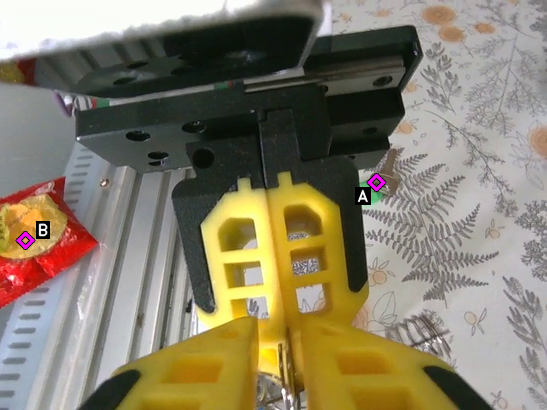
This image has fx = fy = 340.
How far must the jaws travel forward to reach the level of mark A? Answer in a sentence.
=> In the gripper's forward direction, the gap from the tips to mark A measures 20.5 cm.
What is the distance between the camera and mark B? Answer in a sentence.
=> Seen from the camera, mark B lies at a depth of 27.2 cm.
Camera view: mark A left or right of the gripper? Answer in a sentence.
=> Mark A is positioned to the gripper's right.
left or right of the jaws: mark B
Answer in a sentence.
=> Mark B is positioned to the gripper's left.
